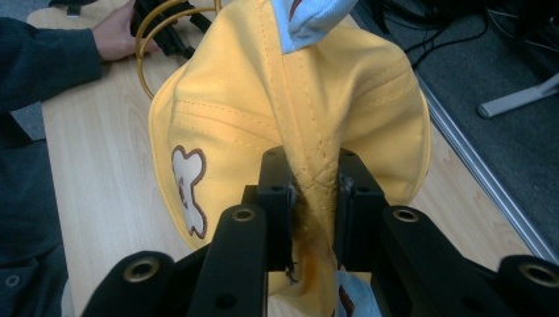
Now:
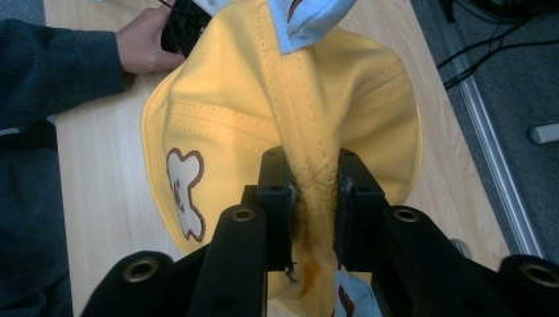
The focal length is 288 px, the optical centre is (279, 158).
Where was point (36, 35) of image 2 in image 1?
[24, 27]
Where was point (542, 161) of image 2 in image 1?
[496, 132]
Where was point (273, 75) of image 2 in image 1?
moved
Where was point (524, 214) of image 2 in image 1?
[495, 180]
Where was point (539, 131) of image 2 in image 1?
[486, 107]
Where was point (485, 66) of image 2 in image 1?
[425, 63]
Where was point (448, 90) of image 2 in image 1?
hidden
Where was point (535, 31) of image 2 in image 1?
[457, 31]
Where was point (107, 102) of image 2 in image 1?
[87, 88]
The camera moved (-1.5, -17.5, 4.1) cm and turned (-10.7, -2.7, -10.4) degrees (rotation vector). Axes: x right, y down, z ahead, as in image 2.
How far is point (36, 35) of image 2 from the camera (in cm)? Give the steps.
Same point in image 1: (24, 27)
Lens distortion: small
Without the rotation = (24, 27) rotated by (10.7, 2.7, 10.4) degrees = (52, -86)
Shift in y = -86 − 35 = -121 px
Pixels from centre = -86 − 158 = -244 px
Depth = (focal length × move down − pixels from centre × move ahead) / shift = (288 × (-17.5) − (-244) × 4.1) / (-121) = (-5040 − (-1000.4)) / (-121) = -4039.6 / (-121) = 33.4 cm
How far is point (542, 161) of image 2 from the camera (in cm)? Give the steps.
Same point in image 1: (496, 132)
Lens distortion: small
Without the rotation = (496, 132) rotated by (10.7, 2.7, 10.4) degrees = (530, 119)
Shift in y = 119 − 161 = -42 px
Pixels from centre = 119 − 158 = -39 px
Depth = (focal length × move down − pixels from centre × move ahead) / shift = (288 × (-17.5) − (-39) × 4.1) / (-42) = (-5040 − (-159.9)) / (-42) = -4880.1 / (-42) = 116.2 cm
